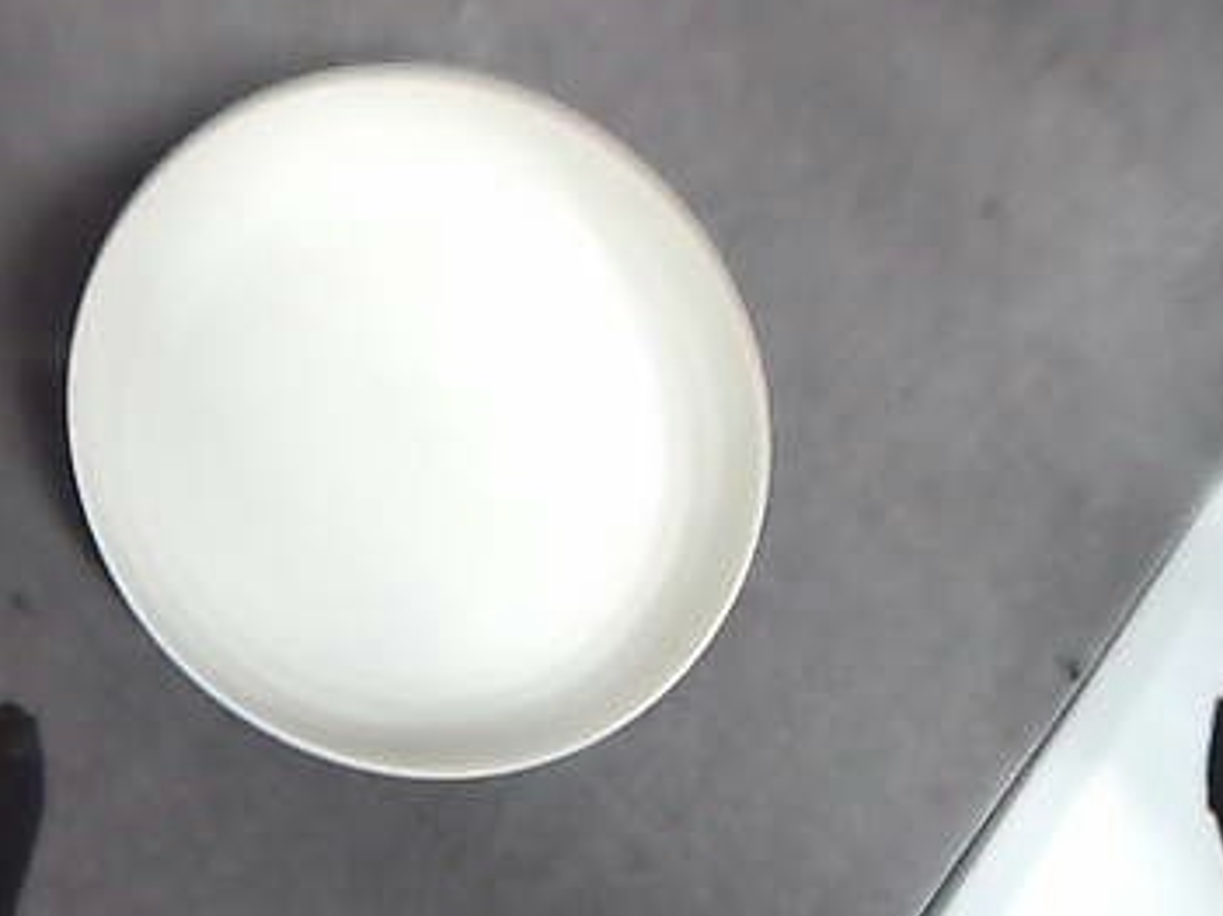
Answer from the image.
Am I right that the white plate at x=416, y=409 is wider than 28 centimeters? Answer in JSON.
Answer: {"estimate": false}
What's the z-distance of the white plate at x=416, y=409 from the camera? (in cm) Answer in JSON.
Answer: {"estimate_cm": 46.9}
